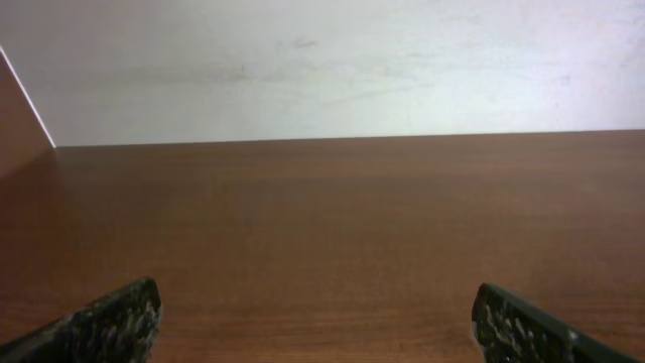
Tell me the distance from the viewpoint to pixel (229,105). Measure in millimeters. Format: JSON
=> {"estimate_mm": 601}
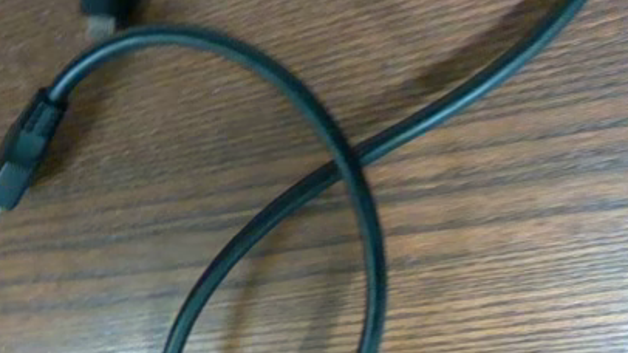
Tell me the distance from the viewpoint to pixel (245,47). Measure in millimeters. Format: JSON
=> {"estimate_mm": 138}
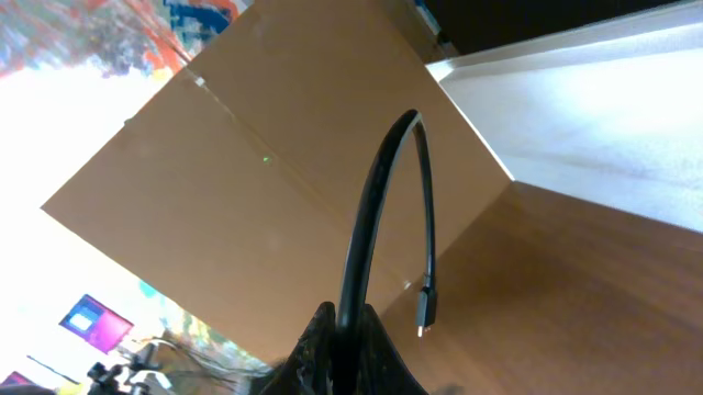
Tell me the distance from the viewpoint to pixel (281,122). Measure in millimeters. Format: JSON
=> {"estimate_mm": 817}
